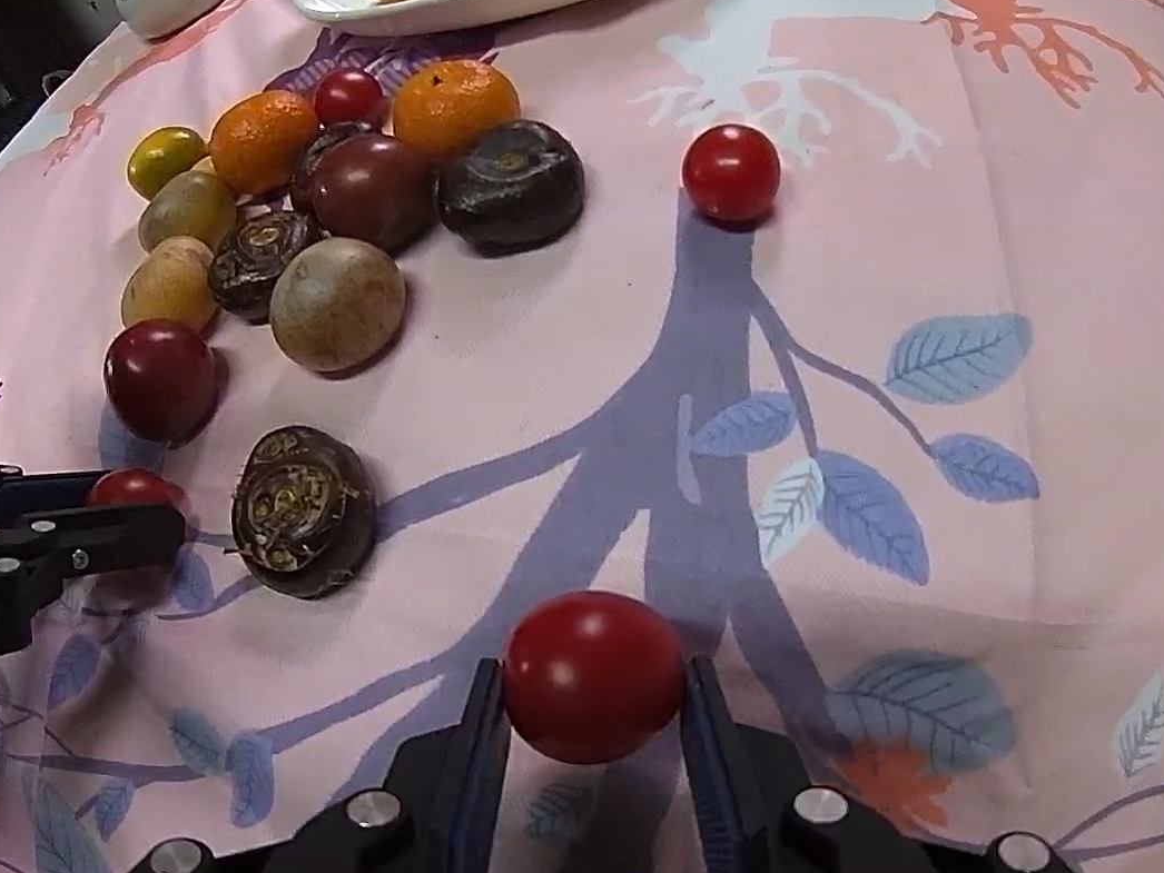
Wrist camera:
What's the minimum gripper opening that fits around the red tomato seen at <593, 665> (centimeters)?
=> I'd put it at 3 centimeters.
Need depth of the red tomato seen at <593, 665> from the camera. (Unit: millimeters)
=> Approximately 103 millimeters.
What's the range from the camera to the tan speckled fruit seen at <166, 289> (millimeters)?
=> Its depth is about 191 millimeters.
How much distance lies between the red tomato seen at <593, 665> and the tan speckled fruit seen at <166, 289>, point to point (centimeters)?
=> Just about 20 centimeters.
